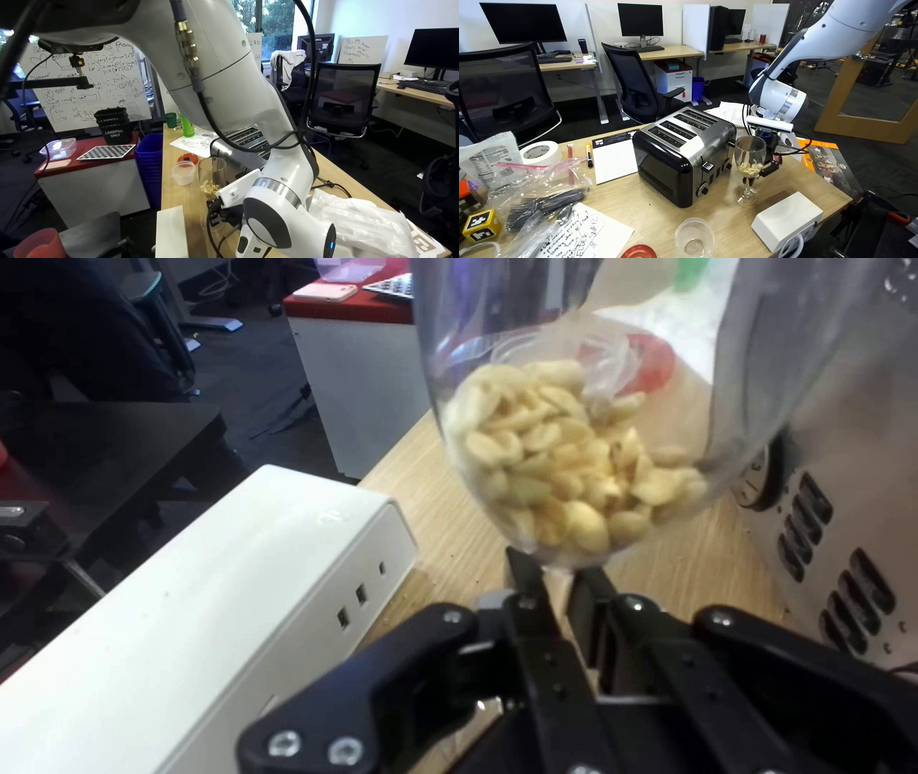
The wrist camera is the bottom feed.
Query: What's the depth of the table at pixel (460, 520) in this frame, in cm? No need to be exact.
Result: 30 cm
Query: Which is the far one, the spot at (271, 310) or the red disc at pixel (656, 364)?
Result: the spot at (271, 310)
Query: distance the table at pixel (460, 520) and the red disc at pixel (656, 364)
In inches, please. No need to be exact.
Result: 7 in
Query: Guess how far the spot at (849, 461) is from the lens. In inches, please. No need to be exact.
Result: 7 in
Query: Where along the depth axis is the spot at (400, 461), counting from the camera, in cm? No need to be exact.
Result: 34 cm
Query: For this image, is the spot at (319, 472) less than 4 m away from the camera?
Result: yes
